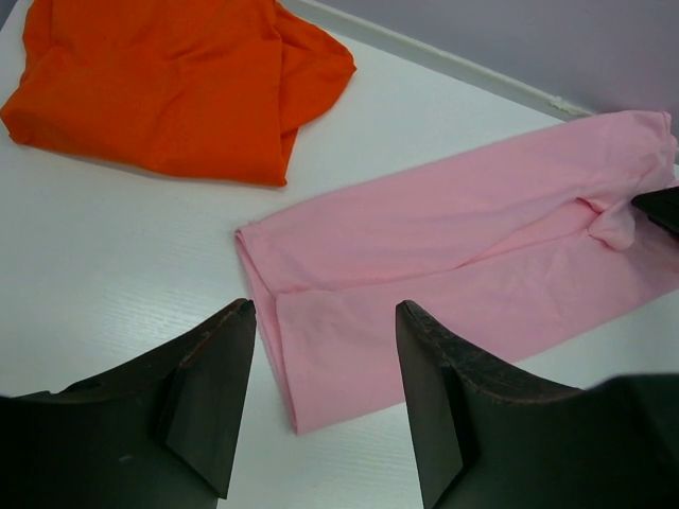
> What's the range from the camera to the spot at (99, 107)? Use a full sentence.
The distance between the lens and the spot at (99, 107) is 34.2 cm.
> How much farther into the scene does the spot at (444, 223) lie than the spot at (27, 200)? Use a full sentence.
With the spot at (27, 200) set to zero depth, the spot at (444, 223) sits at 10.0 cm.
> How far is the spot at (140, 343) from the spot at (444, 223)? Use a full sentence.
A straight line from the spot at (140, 343) to the spot at (444, 223) would be 30.8 cm long.
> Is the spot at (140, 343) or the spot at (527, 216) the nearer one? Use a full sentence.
Out of the spot at (140, 343) and the spot at (527, 216), closest to the camera is the spot at (140, 343).
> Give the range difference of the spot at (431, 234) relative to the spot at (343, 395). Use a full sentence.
The range offset of the spot at (431, 234) beyond the spot at (343, 395) is 6.5 cm.
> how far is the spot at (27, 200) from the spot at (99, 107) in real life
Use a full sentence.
As the crow flies, the spot at (99, 107) to the spot at (27, 200) is 9.7 cm.
